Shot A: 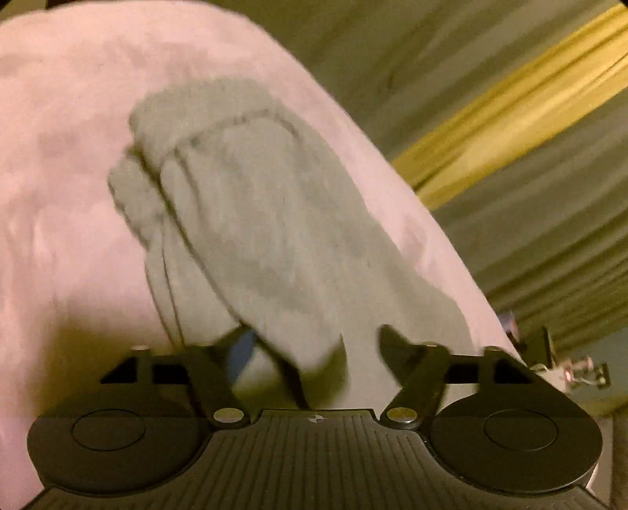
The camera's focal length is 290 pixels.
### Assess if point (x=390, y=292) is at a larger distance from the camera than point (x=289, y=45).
no

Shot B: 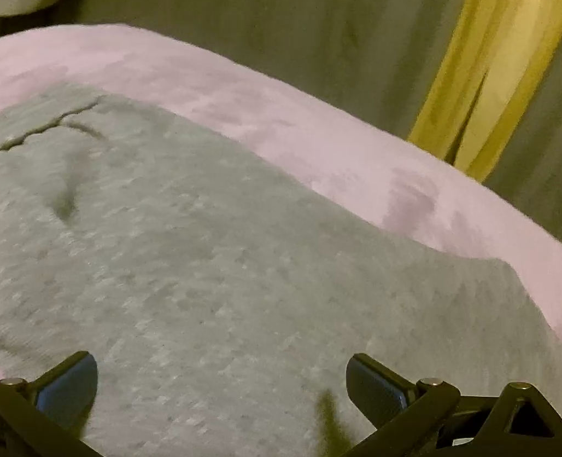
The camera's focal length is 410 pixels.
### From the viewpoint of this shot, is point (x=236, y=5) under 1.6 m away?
yes

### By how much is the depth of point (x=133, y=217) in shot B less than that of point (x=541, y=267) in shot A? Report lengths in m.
0.959

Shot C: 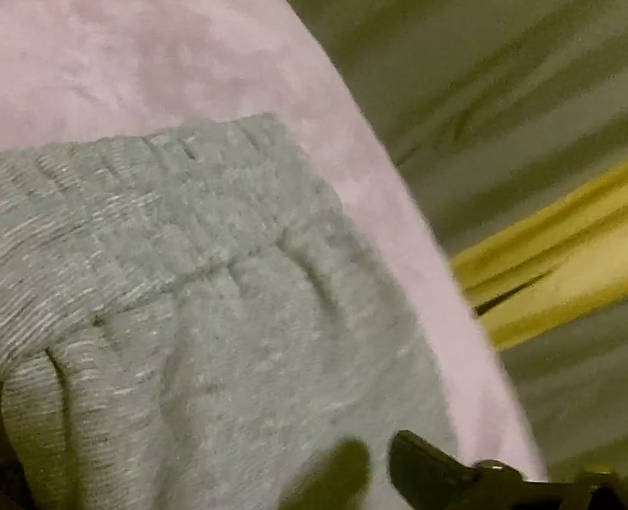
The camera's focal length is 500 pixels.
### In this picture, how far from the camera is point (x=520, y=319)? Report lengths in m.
1.189

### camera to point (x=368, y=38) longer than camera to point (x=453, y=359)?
yes

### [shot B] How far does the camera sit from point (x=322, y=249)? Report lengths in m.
0.239

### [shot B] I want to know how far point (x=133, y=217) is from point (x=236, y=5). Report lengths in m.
1.193

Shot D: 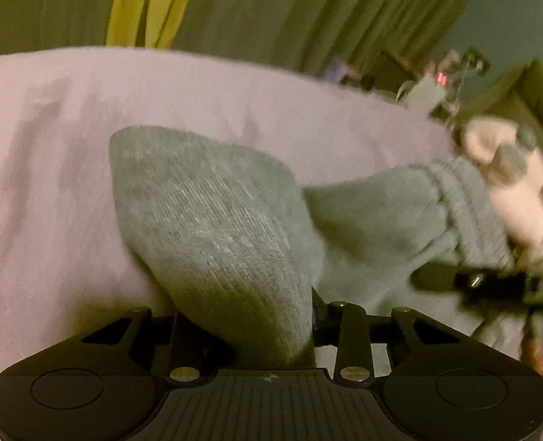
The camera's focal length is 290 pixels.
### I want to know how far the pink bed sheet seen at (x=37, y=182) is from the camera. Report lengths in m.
0.176

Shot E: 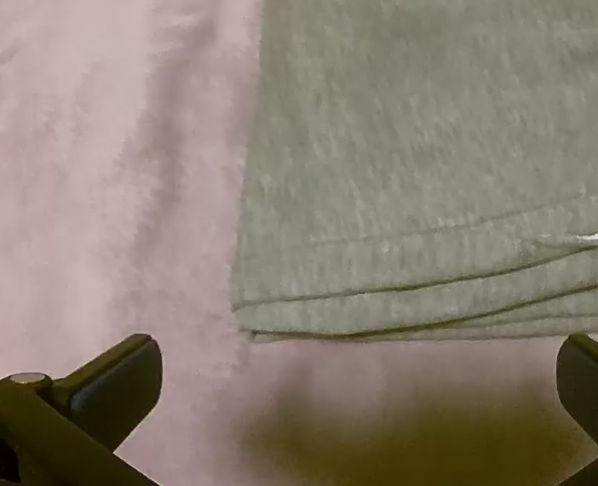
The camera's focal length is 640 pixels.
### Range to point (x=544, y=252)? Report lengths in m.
0.275

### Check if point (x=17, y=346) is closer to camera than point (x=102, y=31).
yes

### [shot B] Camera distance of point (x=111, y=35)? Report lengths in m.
0.488

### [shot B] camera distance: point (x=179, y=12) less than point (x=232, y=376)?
no

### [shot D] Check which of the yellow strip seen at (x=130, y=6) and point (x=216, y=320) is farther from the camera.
yellow strip seen at (x=130, y=6)

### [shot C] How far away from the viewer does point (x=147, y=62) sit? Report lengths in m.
0.222

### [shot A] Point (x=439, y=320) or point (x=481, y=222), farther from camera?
point (x=481, y=222)

